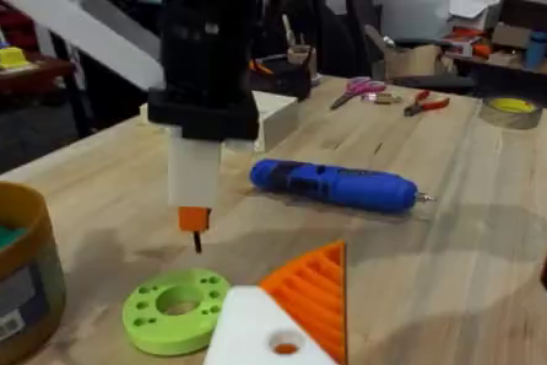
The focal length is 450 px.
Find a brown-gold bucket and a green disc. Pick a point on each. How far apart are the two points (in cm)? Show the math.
Brown-gold bucket: at (7, 286), depth ~ 30.3 cm
Green disc: at (174, 305), depth ~ 39.1 cm
Gap in the image plane ~ 8.6 cm
Depth gap = 39.1 - 30.3 = 8.8 cm
Distance = sqrt(gap in the image plane**2 + depth gap**2) = sqrt(8.6**2 + 8.8**2) = 12.3 cm
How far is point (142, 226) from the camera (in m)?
0.49
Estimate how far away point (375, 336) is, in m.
0.38
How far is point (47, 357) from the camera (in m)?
0.34
